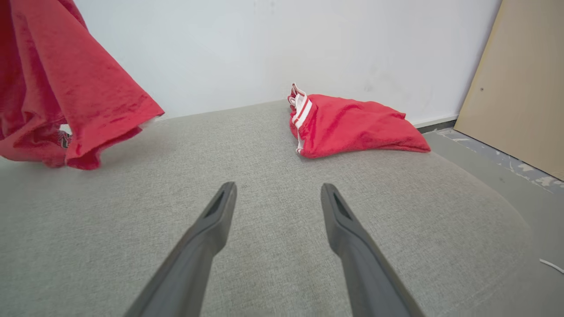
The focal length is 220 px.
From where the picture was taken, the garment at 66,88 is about 23 centimetres away.
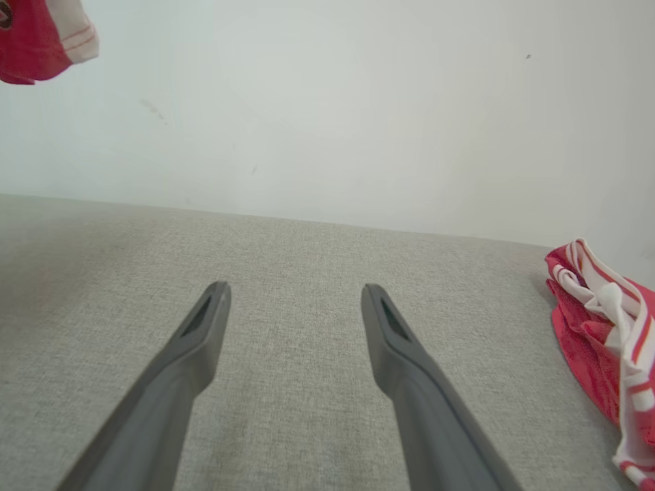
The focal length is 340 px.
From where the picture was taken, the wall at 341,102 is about 50 centimetres away.
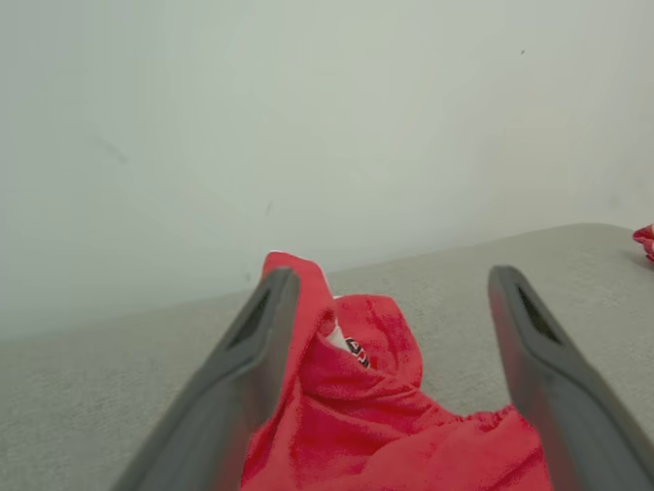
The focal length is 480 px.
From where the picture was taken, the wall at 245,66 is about 51 centimetres away.
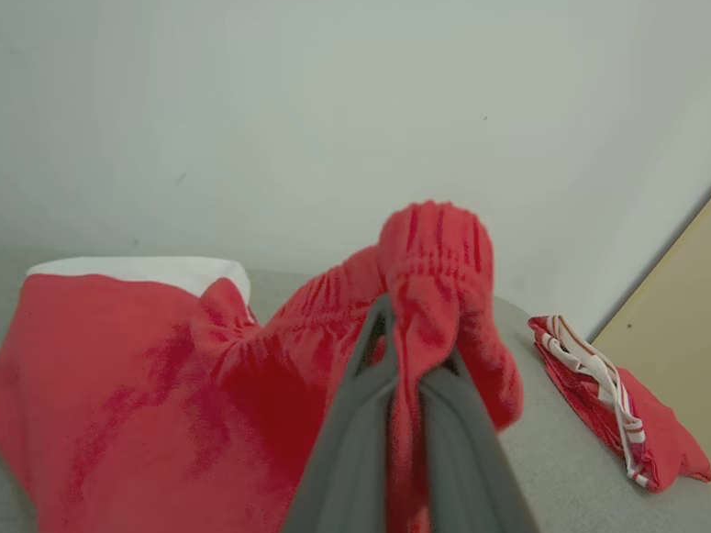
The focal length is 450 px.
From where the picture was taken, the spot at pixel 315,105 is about 53 centimetres away.
